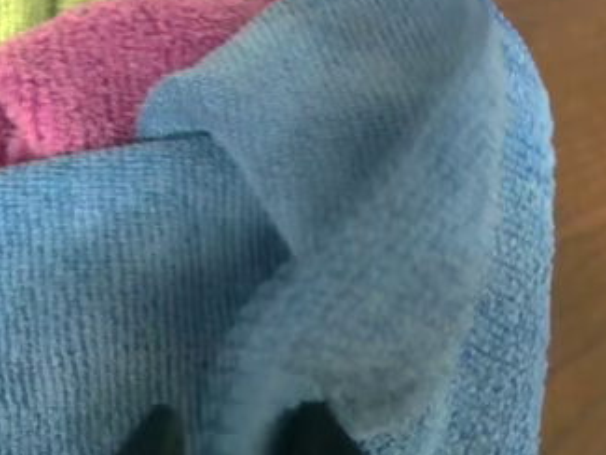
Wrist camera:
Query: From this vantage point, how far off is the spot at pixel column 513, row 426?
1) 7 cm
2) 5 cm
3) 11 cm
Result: 3
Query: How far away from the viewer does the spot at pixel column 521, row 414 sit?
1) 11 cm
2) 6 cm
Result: 1
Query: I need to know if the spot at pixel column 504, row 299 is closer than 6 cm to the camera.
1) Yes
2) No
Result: 2
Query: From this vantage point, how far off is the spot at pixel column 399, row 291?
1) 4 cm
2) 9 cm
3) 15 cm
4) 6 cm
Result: 2
